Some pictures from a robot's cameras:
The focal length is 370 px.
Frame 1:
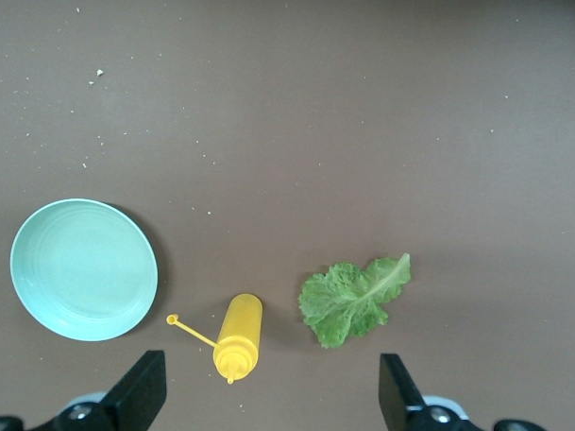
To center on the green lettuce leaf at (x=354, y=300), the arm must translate right.
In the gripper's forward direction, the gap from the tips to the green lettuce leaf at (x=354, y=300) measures 13.0 inches.
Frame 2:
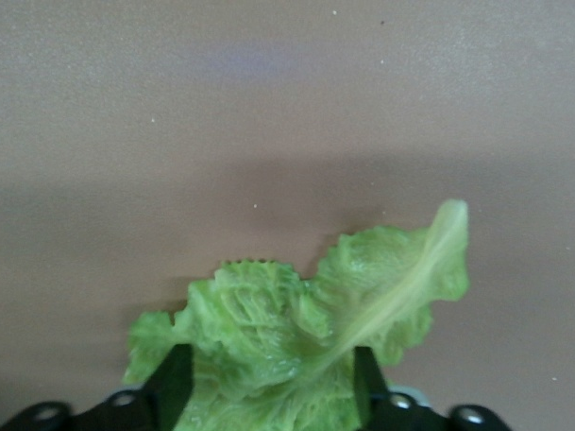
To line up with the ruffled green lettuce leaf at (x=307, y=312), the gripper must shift right.
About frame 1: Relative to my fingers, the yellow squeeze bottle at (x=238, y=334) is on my left.
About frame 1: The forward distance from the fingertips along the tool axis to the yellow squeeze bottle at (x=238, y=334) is 8.6 inches.
